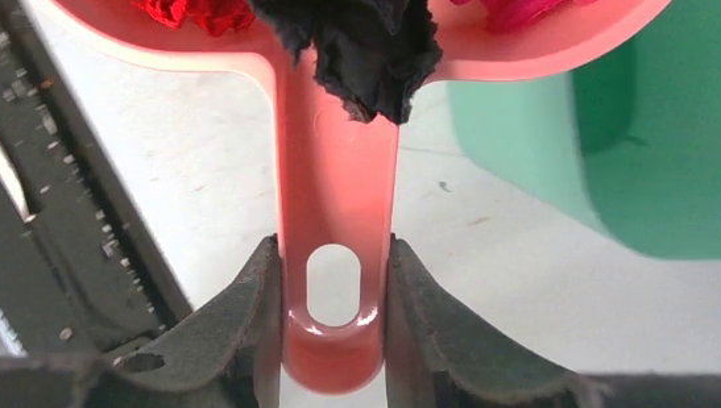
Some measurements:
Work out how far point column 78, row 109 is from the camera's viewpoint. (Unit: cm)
~47.3 centimeters.
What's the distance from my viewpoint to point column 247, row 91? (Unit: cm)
~48.3 centimeters.
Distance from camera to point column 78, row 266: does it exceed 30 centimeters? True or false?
True.
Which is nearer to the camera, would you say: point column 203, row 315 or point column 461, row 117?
Point column 203, row 315.
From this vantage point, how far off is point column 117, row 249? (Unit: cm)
~49.2 centimeters.
